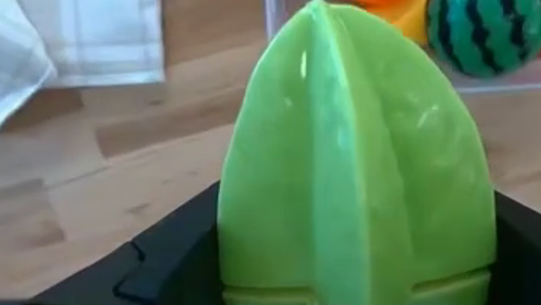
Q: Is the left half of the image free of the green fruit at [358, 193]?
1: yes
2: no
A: 1: yes
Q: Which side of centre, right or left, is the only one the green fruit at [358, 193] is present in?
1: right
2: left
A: 1: right
